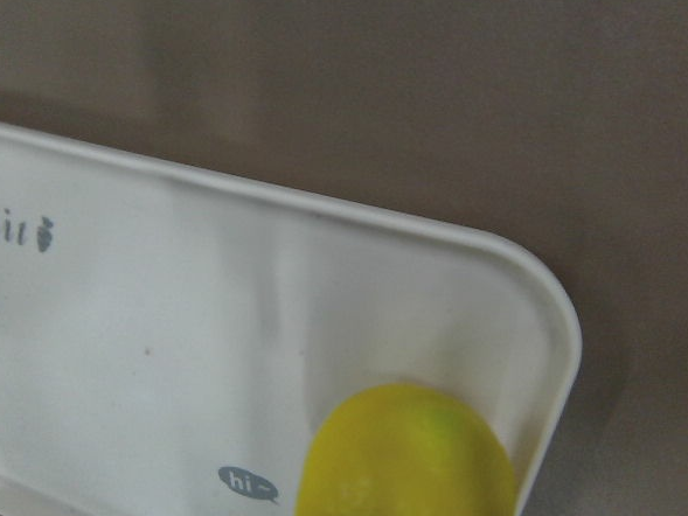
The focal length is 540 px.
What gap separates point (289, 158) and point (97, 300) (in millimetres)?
108

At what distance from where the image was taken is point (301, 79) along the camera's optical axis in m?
0.155

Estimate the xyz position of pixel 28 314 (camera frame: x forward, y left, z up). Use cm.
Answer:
(23.5, 13.8, -2.5)

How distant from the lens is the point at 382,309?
6.88 inches

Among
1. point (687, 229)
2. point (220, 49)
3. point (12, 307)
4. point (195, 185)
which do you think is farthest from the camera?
point (12, 307)

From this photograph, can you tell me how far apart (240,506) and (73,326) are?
0.107m

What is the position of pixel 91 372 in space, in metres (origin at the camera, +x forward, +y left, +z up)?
(0.237, 0.111, -0.051)

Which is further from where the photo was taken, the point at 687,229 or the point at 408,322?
the point at 408,322

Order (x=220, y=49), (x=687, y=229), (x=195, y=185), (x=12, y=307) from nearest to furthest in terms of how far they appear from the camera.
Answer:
(x=687, y=229) < (x=220, y=49) < (x=195, y=185) < (x=12, y=307)

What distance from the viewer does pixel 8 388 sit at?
0.262 m

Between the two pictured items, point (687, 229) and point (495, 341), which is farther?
point (495, 341)

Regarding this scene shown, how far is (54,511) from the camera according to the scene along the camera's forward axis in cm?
28.7

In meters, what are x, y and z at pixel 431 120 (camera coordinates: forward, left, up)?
(0.148, -0.024, 0.037)

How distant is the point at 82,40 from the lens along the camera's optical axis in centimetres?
17.3

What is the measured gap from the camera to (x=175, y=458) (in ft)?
0.794

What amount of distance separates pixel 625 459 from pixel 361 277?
102mm

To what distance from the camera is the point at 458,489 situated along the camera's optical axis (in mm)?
143

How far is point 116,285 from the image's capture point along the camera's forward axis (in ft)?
0.690

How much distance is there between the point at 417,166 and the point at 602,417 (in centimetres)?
9.7

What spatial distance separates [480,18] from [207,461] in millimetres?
203

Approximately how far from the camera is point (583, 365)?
0.163m

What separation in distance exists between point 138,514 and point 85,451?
0.042m

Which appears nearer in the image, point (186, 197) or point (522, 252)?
point (522, 252)
